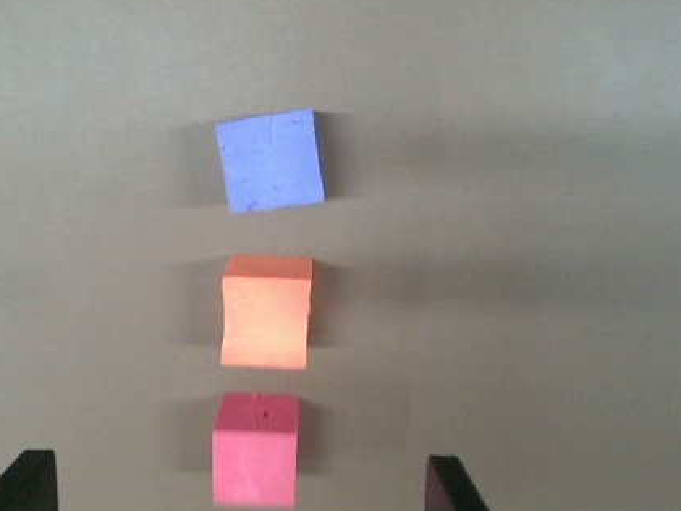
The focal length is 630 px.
[request] I'm trying to figure out if pixel (x=424, y=440) or the orange block at (x=267, y=311) is closer to the camera. Which?
[reply] orange block at (x=267, y=311)
[request] If I'm looking through this camera, how far away is the pinkish-red cube at (x=254, y=451)? Answer in cm. Digits only.
[reply] 44.3
[request] Figure out the depth difference between pixel (x=366, y=411) and the closer purple-blue cube at (x=270, y=160)
Answer in cm. Digits only.
[reply] 10.5
[request] how far is it the pinkish-red cube at (x=254, y=451) to the purple-blue cube at (x=270, y=160)
Answer in cm. Digits only.
[reply] 20.6
[request] The orange block at (x=267, y=311) is how far from pixel (x=366, y=411)? Answer in cm. Digits only.
[reply] 13.6
[request] What's the camera's distance to pixel (x=587, y=359)? Answer in cm. Digits only.
[reply] 49.7
[request] is pixel (x=52, y=180) further away than 70 cm from cam
Reply YES or NO.
[reply] NO
[request] Please report the distance between the lens and pixel (x=253, y=225). Answer in cm. Digits only.
[reply] 46.0
